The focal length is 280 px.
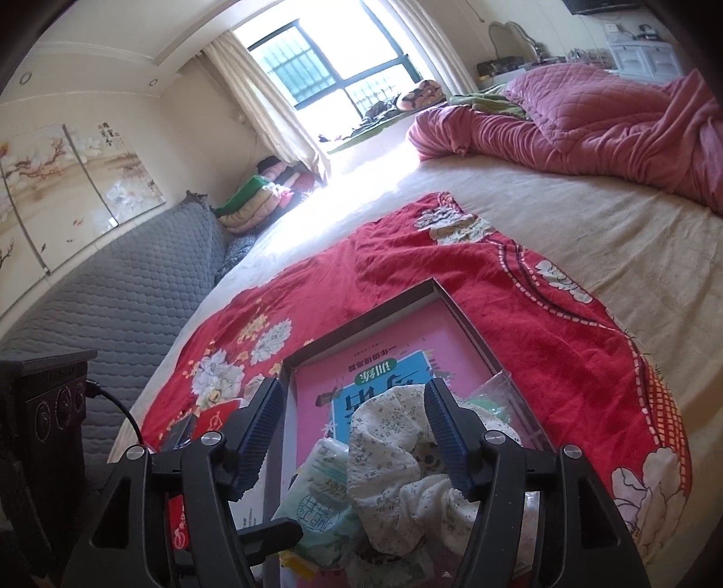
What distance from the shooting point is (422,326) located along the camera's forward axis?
309 millimetres

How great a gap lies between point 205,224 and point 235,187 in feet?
3.67

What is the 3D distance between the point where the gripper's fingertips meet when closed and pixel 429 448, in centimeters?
5.3

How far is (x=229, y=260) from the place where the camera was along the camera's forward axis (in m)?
1.46

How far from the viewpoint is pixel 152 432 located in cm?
45.9

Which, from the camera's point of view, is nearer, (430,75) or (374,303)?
(374,303)

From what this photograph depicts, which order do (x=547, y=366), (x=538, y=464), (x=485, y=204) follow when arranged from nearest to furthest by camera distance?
(x=538, y=464) → (x=547, y=366) → (x=485, y=204)

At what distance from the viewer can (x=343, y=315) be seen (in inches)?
16.63

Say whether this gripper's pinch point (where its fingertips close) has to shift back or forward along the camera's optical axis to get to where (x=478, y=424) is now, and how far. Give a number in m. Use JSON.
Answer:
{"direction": "back", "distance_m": 0.047}

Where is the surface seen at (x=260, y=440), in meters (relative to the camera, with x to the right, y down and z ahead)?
(-0.033, 0.045, 0.086)

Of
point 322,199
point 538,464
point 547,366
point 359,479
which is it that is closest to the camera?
point 538,464

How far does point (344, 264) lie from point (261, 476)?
0.45 meters

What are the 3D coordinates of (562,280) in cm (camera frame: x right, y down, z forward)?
(20.7, -2.9, 22.3)

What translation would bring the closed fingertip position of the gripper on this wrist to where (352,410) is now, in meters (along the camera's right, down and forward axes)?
(-0.005, 0.065, 0.143)

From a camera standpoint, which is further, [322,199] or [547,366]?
[322,199]

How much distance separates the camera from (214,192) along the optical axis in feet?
7.47

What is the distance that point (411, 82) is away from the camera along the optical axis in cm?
262.7

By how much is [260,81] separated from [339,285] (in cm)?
271.5

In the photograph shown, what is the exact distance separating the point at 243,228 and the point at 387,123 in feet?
5.97

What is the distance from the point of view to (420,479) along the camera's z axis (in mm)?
120

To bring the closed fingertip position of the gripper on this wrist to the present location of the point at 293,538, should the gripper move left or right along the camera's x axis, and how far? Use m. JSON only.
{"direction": "left", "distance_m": 0.031}

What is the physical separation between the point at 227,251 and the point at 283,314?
4.423 ft

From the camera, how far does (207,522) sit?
1.65 inches

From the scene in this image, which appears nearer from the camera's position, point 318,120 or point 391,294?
point 391,294

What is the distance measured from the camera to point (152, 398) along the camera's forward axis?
649mm

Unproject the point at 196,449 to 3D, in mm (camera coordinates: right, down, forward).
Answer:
(-48, 42, 66)

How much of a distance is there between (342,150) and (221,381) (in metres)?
2.67
